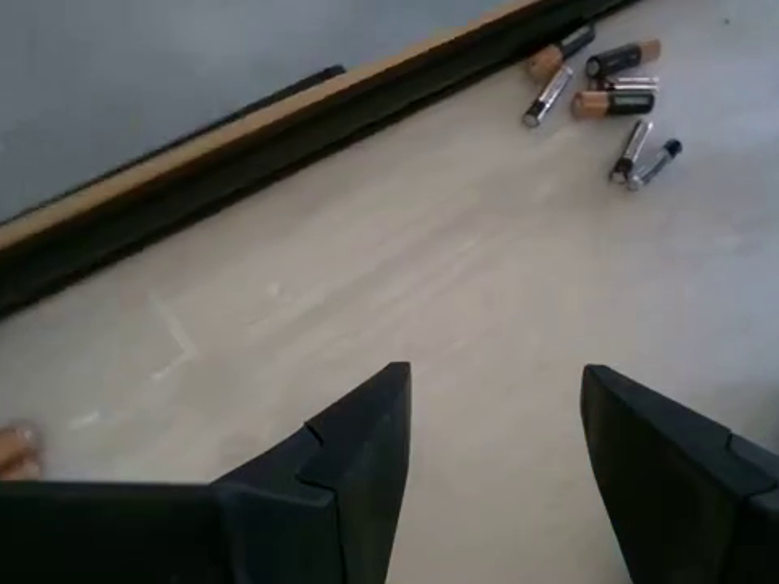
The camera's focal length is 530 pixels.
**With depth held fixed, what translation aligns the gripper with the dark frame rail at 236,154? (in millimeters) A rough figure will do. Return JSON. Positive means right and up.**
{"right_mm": -105, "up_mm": 34}

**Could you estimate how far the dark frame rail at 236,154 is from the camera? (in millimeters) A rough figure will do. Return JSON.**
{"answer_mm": 250}

